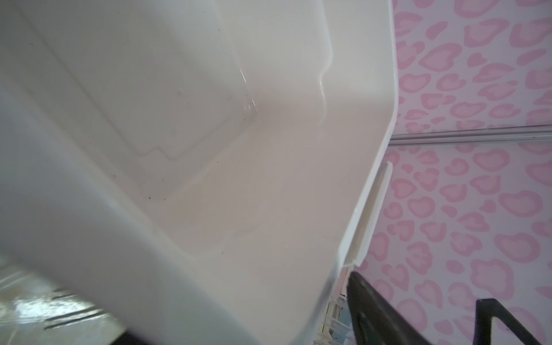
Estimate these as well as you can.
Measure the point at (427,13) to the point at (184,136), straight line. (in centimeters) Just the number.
52.8
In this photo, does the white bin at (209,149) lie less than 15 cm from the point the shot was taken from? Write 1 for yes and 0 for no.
0
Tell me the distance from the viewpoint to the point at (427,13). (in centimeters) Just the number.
39.5
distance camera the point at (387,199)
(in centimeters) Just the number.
70.1
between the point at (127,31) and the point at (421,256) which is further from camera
point at (421,256)
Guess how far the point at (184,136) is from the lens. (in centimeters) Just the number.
21.6
